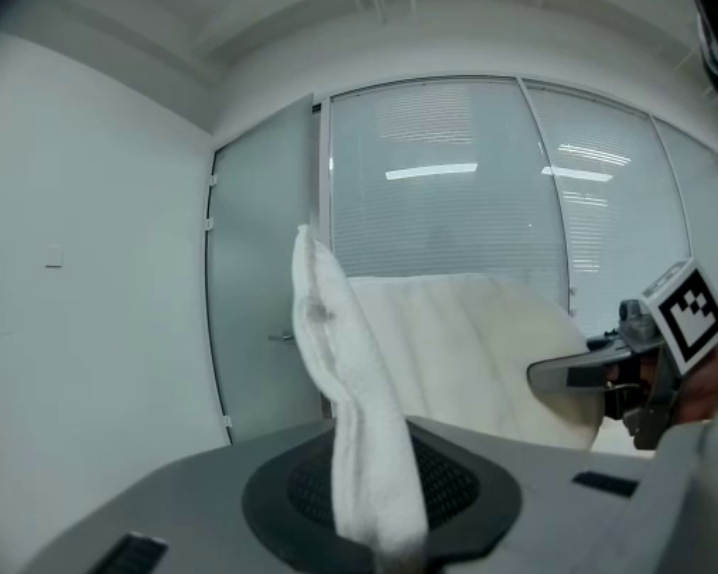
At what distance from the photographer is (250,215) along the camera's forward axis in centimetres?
113.6

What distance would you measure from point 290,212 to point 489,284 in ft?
3.27

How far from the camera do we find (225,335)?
1233 millimetres

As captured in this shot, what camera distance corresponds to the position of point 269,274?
3.462 ft

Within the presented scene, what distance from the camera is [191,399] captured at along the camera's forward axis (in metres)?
1.12

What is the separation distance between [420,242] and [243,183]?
1.10 meters

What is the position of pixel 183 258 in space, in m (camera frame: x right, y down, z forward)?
(-1.147, -0.213, 1.198)

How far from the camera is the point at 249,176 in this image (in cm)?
116.5

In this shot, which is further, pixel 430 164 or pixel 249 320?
pixel 249 320

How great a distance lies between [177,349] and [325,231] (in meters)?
1.19

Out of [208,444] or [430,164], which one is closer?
[430,164]

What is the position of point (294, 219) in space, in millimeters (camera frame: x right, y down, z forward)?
(-303, -319, 985)

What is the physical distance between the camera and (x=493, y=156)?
0.81 metres

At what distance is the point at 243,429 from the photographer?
1.21m

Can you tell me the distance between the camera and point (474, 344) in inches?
6.18

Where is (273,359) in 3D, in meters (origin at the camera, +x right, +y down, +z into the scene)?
(-0.458, 0.377, 1.053)

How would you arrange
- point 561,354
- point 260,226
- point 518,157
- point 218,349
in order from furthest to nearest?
point 218,349 > point 260,226 > point 518,157 > point 561,354

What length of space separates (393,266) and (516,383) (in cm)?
81.7

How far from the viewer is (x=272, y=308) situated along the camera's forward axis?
104.6 centimetres

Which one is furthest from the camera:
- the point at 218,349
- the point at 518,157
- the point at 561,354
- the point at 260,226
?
the point at 218,349

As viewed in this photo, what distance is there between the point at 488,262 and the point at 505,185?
36.5 cm

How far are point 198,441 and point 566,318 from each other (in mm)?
1918

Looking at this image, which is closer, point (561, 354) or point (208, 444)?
point (561, 354)
